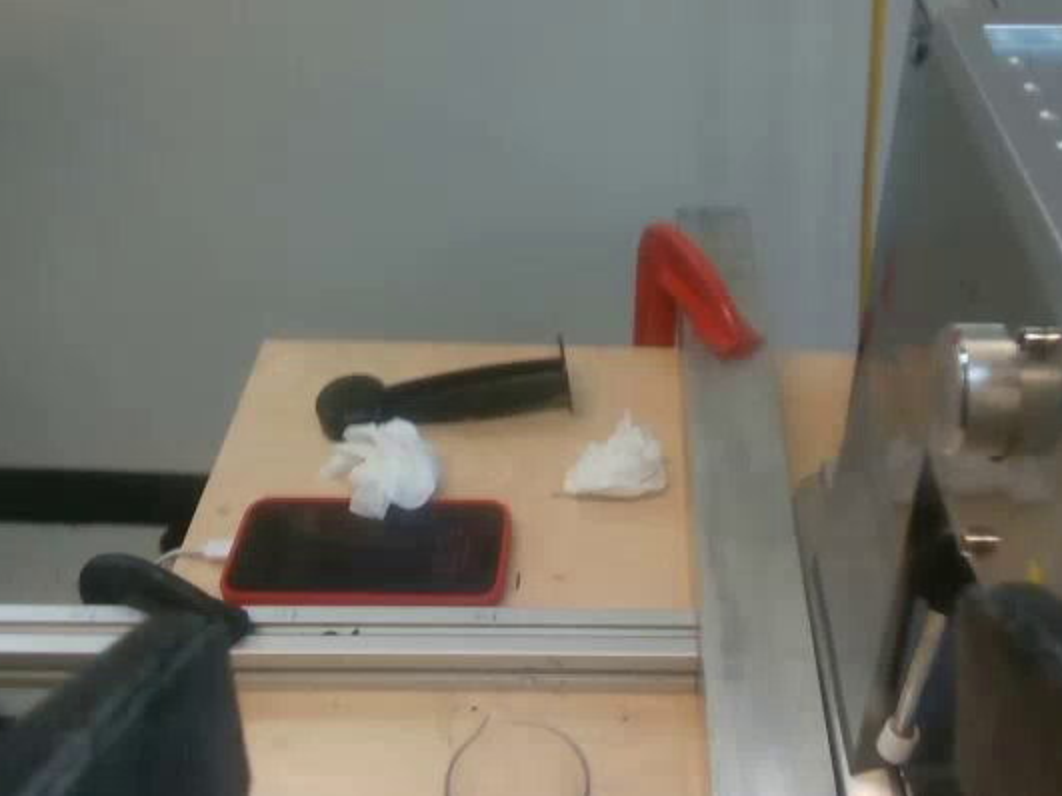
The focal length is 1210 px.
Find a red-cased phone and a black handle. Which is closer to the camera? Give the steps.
Red-cased phone: pixel (369, 551), depth: about 63.3 cm
Black handle: pixel (445, 391), depth: about 71.9 cm
Comparison: 63.3 < 71.9
Answer: red-cased phone
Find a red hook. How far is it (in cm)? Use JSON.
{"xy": [685, 291], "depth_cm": 71.8}
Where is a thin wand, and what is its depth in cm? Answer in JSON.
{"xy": [915, 677], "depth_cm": 43.9}
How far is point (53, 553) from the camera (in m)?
1.525
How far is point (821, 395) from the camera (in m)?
0.734
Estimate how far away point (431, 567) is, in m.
0.623
